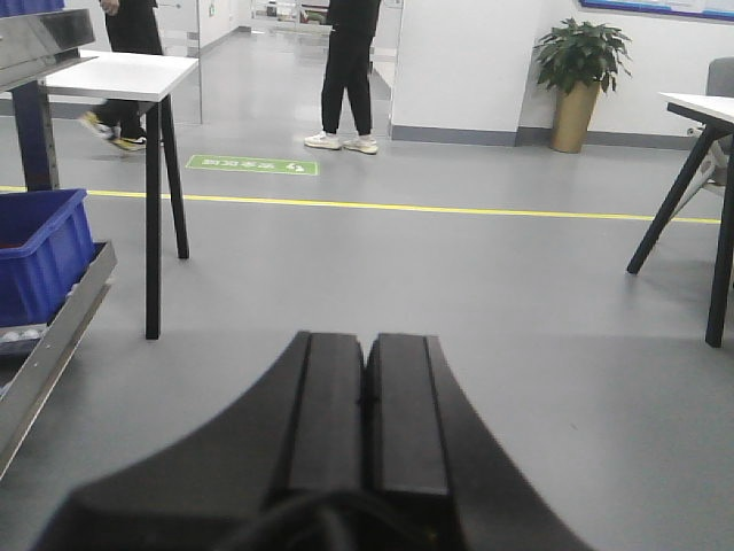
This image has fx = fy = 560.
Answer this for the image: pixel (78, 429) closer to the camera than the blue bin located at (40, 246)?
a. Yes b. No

b. No

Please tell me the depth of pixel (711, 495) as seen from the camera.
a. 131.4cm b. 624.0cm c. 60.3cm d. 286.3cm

a. 131.4cm

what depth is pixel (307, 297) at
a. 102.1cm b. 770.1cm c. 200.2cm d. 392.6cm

c. 200.2cm

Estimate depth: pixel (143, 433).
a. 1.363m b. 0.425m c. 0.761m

a. 1.363m

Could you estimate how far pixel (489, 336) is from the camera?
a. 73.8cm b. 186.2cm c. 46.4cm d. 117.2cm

b. 186.2cm

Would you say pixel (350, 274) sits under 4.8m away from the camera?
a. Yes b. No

a. Yes

